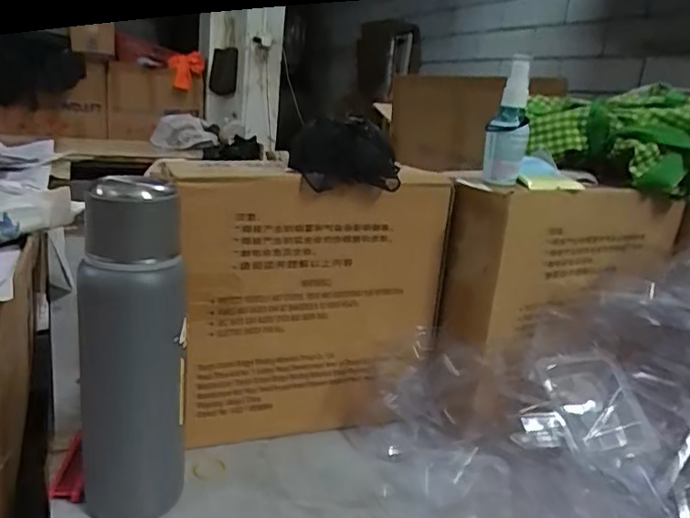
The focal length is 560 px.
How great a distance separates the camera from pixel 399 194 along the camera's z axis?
0.544 meters

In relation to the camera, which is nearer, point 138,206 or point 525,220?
point 138,206

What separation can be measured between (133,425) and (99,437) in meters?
0.031

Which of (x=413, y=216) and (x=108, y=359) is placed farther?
(x=413, y=216)

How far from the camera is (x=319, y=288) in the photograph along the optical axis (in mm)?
553

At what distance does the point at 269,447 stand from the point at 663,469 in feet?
1.160

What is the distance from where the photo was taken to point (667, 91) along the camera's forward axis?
25.99 inches

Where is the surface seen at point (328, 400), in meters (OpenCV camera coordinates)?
(-0.018, 0.149, 0.596)

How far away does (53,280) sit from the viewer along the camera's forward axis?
36.84 inches

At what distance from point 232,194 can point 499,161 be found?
0.878 feet

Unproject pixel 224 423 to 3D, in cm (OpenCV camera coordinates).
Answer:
(-12.1, 16.5, 55.9)

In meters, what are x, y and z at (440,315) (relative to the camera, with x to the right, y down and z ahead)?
(0.100, 0.060, 0.611)

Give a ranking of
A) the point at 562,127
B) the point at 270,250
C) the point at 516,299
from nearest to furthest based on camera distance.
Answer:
the point at 270,250 → the point at 516,299 → the point at 562,127

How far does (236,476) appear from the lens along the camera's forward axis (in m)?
0.519

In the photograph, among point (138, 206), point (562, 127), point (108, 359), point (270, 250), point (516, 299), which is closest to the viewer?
point (138, 206)

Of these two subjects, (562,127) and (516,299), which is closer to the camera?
(516,299)

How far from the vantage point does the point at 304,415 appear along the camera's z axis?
1.942 ft

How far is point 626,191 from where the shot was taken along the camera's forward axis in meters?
0.619

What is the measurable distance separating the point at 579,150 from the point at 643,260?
0.469 feet

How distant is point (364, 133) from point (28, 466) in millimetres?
740

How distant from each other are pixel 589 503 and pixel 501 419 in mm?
125

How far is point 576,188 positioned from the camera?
0.588m

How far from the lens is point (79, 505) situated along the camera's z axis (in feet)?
1.505
